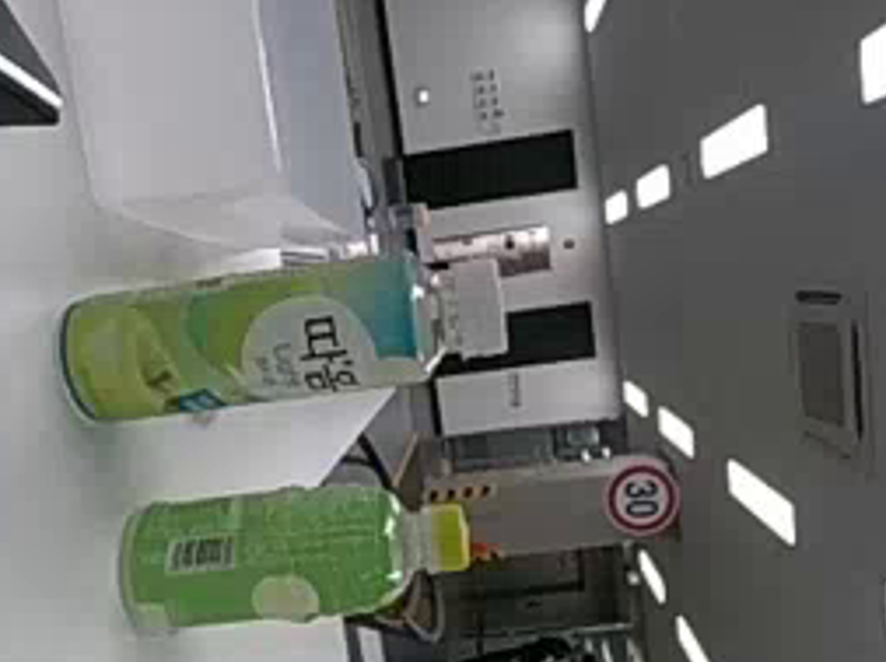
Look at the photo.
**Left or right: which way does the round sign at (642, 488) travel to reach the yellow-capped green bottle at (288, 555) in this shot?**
left

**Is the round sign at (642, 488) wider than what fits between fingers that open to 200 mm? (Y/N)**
Y

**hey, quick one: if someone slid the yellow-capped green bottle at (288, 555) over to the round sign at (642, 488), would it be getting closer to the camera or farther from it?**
farther

